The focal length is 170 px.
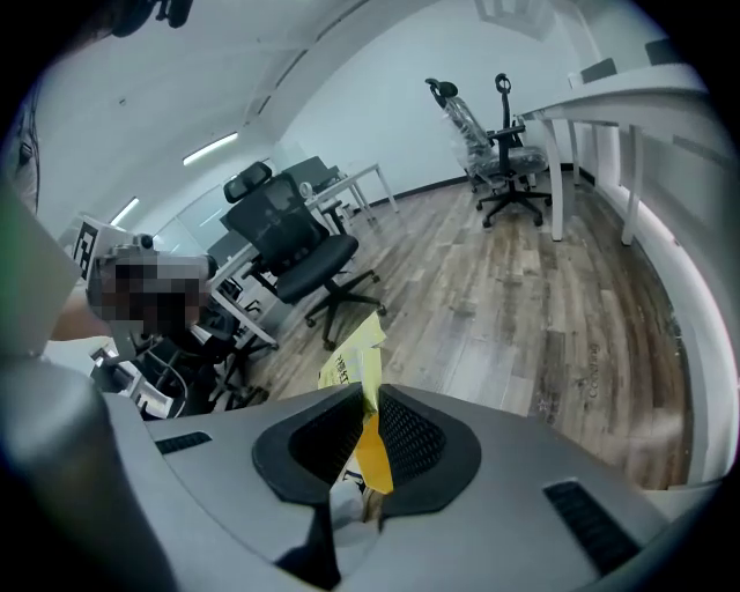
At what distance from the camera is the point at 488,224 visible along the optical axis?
1121 mm

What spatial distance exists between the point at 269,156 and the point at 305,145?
117.0 cm

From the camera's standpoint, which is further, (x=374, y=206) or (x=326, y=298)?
(x=374, y=206)

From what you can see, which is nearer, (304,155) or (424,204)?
(424,204)

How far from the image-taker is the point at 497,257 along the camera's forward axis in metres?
0.891

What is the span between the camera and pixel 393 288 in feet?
3.856

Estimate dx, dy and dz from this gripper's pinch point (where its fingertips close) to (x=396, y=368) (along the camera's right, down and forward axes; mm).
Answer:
(125, 255, 645)

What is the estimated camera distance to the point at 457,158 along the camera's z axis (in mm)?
1017

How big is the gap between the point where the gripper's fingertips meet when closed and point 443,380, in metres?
0.634

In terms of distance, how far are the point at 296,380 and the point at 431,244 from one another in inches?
54.90

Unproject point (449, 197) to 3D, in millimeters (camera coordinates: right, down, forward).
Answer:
(1016, -1312, 1941)

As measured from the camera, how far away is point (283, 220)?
3.368 ft

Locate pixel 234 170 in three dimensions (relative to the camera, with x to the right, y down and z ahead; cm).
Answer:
(-292.2, -278.9, 269.3)

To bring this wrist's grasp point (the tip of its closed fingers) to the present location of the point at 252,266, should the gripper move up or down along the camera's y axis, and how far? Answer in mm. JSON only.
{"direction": "up", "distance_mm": 212}

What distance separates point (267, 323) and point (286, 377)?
1023mm

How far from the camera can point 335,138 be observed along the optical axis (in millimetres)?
2452

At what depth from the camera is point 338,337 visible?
3.601 feet

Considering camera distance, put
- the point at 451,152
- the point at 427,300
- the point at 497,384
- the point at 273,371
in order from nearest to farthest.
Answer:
the point at 497,384
the point at 427,300
the point at 273,371
the point at 451,152

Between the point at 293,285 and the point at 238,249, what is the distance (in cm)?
118.4

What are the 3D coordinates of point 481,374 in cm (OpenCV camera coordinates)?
(41.0, 27.3, 55.1)

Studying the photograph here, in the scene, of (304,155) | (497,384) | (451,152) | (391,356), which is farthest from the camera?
(304,155)

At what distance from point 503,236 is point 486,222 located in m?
0.212

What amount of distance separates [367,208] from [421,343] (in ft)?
8.742

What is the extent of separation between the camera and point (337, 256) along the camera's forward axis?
837mm

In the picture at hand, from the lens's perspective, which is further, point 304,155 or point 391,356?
point 304,155

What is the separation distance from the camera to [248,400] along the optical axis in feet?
2.985

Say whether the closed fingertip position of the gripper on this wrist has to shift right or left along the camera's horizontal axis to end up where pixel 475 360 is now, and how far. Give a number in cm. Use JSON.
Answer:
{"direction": "right", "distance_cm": 41.6}
